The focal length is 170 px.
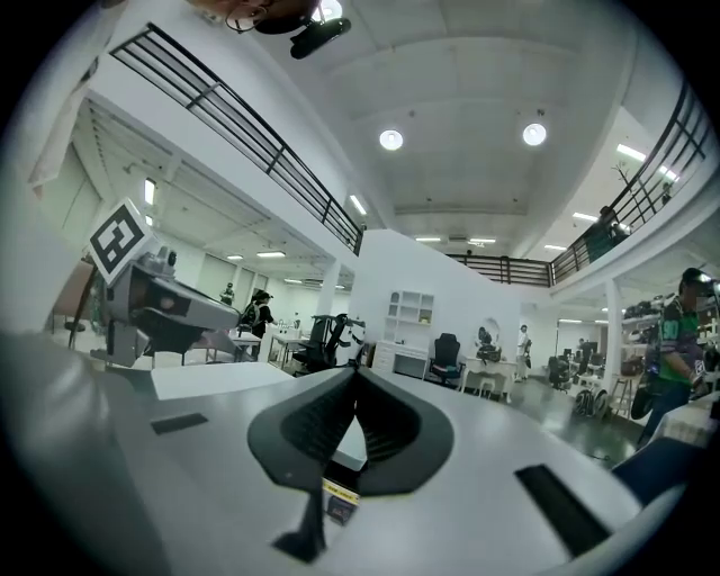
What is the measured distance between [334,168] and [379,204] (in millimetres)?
2163

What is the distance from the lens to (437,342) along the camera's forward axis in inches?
123.80

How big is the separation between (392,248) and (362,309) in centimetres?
172.2

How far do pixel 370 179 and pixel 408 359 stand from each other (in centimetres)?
530.7

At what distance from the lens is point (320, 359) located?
2107 mm

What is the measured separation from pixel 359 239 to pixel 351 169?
80.25 inches

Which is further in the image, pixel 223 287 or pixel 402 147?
pixel 223 287

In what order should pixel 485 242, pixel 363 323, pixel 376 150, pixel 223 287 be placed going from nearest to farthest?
pixel 363 323, pixel 376 150, pixel 223 287, pixel 485 242

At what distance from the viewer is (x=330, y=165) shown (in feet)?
12.61

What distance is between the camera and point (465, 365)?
2643 millimetres

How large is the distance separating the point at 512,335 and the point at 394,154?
570.9 centimetres

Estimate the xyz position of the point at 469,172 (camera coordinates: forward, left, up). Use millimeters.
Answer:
(4165, -3406, 3524)

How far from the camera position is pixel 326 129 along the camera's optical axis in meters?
3.22

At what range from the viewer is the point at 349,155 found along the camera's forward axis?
3923 mm

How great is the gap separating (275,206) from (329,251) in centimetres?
147.0

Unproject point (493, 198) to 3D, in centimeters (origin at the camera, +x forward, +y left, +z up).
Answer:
(464.8, -465.3, 304.8)

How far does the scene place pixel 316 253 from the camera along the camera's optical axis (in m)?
4.51

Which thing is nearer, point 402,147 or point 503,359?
point 503,359

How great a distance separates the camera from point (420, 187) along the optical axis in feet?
17.64

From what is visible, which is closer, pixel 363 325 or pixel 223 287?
pixel 363 325

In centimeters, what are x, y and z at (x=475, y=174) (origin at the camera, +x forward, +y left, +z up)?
(415.3, -360.3, 347.3)

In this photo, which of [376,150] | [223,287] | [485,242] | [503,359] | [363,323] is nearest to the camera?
[503,359]

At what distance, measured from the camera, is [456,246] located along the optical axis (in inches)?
293.14
